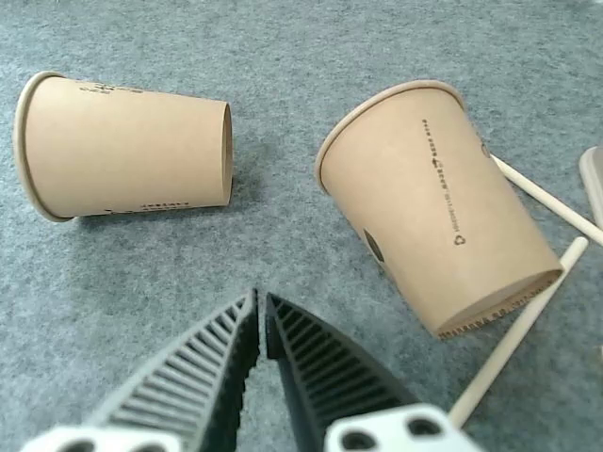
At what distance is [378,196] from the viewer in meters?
0.16

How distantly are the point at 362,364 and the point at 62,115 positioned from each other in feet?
0.54

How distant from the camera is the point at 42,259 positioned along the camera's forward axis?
8.65 inches

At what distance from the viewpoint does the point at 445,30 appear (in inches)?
12.43

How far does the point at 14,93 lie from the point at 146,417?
30.2cm

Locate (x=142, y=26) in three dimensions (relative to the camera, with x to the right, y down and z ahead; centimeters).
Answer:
(-12.6, -16.0, 33.9)

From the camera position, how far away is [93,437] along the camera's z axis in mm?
71

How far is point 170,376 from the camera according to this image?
0.297 feet

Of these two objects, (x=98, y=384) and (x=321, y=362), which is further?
(x=98, y=384)

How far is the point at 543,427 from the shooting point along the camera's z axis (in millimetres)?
161

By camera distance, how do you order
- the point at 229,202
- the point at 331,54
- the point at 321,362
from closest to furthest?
the point at 321,362 → the point at 229,202 → the point at 331,54

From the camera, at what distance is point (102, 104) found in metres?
0.19

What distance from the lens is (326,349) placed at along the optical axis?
101 mm

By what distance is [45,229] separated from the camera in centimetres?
23.2

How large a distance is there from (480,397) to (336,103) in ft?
0.62

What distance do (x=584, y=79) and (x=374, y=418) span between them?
29.5cm

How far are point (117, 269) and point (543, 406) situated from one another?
0.20 metres

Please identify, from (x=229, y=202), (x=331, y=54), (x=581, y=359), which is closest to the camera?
(x=581, y=359)

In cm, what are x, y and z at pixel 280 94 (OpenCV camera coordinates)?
(-1.4, -8.9, 28.1)

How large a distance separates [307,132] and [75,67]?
183 mm

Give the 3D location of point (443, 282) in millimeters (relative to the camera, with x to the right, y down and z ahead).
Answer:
(47, 18, 142)

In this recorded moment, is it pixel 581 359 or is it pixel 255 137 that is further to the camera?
pixel 255 137

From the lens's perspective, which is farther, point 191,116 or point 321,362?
point 191,116
